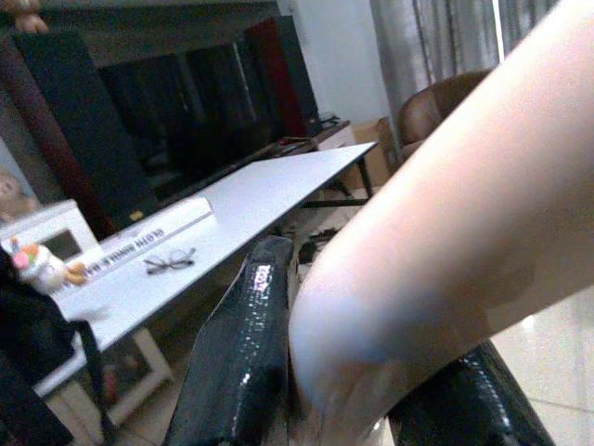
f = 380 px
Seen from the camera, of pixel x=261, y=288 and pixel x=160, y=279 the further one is pixel x=160, y=279.
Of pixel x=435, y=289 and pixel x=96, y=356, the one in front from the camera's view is pixel x=435, y=289.
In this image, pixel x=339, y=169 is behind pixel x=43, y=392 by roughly 58.0 cm.
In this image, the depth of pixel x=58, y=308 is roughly 65.0 cm.
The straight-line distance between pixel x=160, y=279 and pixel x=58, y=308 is 21.7 cm.
